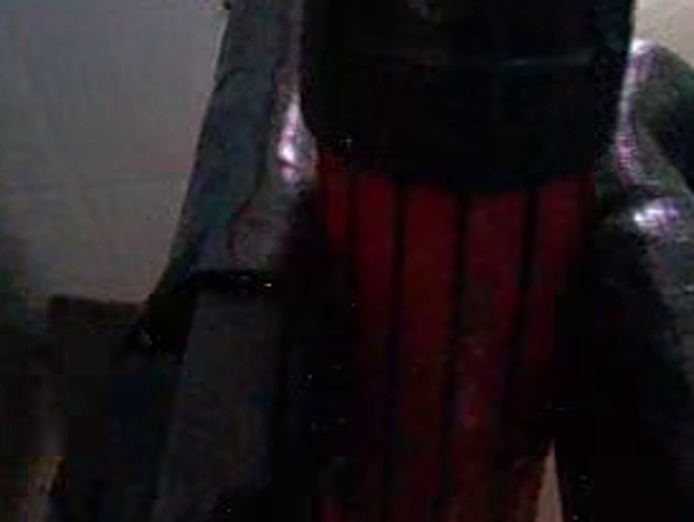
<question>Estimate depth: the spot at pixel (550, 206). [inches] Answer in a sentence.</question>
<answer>The spot at pixel (550, 206) appears at a camera distance of 2.7 inches.</answer>
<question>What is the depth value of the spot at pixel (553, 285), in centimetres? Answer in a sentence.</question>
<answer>The camera sees the spot at pixel (553, 285) at a depth of 7.2 centimetres.</answer>
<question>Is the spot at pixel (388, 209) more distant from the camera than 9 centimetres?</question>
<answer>no</answer>
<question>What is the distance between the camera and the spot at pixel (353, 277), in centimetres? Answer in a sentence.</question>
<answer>The depth of the spot at pixel (353, 277) is 7.3 centimetres.</answer>
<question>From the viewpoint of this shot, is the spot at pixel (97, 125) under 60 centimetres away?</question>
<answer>no</answer>
